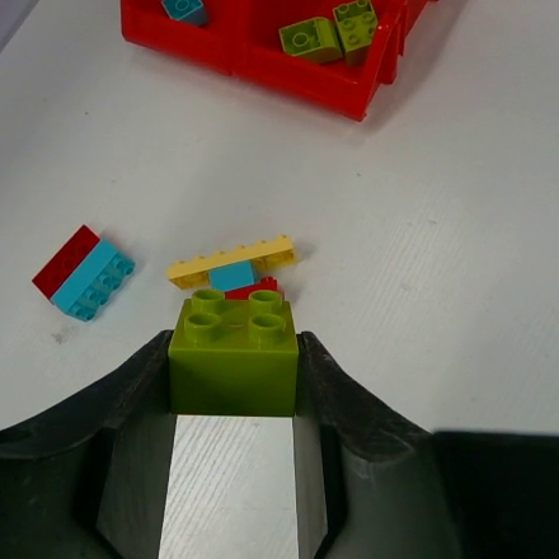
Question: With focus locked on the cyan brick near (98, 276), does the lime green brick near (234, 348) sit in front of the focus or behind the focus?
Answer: in front of the focus

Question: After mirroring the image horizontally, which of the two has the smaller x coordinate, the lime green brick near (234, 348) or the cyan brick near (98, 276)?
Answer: the lime green brick

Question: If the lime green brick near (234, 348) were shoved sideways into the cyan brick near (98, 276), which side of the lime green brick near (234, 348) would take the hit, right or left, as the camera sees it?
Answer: left

